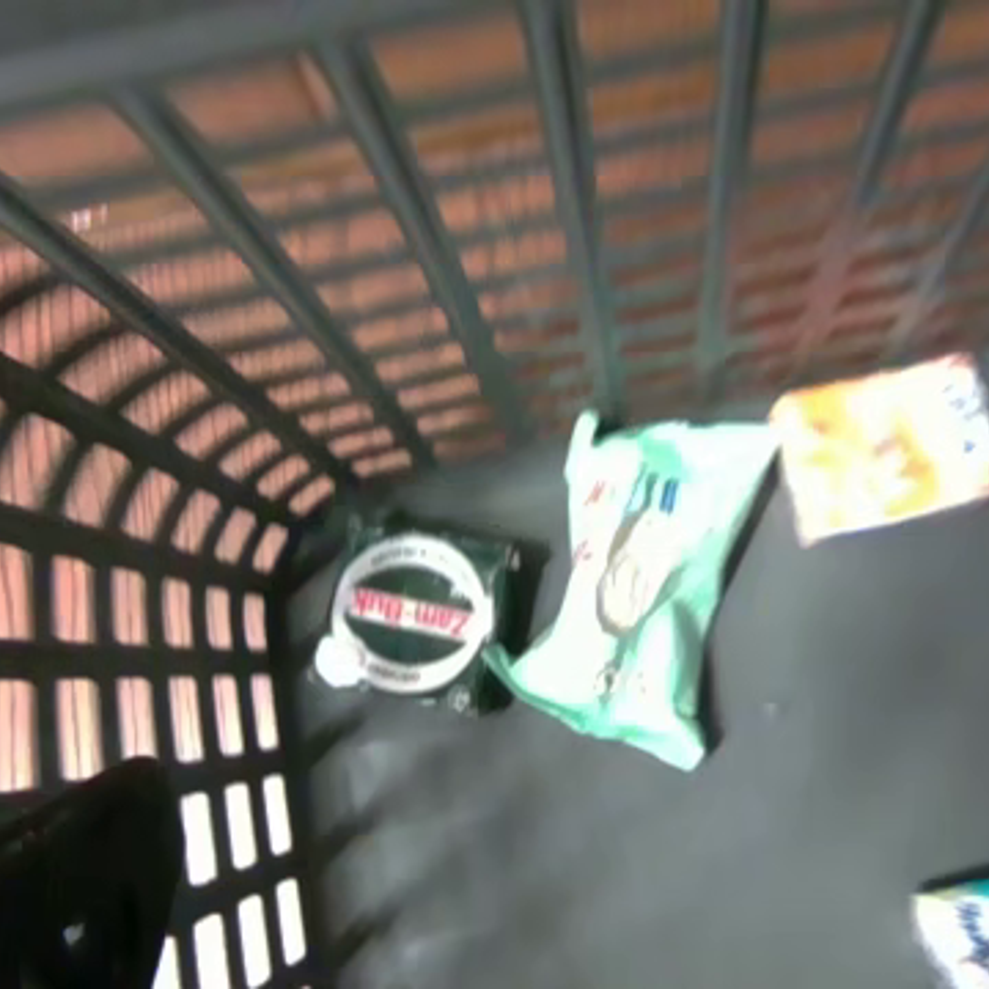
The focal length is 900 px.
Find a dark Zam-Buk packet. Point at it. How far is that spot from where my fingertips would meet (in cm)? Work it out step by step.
Where the fingertips would meet: pixel (591, 812), depth ≈ 9.5 cm
Dark Zam-Buk packet: pixel (424, 581), depth ≈ 32.4 cm
Forward = object depth - fingertip depth = 32.4 - 9.5 = 22.9 cm
Right of the fingertips ≈ -6.3 cm
Down from the fingertips ≈ -0.3 cm
Distance = √(forward² + right² + down²) = √(22.9² + (-6.3)² + (-0.3)²) = 23.8 cm
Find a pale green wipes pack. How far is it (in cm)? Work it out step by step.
Location: (663, 479)
Opposite edges: (590, 733), (662, 425)
Size in the image = √((662 - 590)² + (733 - 425)²) = 316 px
Actual size ≈ 11.4 cm
Depth = focal length · actual size / size in the image = 900 · 11.4 / 316 = 32.5 cm
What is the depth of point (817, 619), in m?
0.334
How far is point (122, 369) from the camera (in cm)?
22.5
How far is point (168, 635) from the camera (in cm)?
27.1
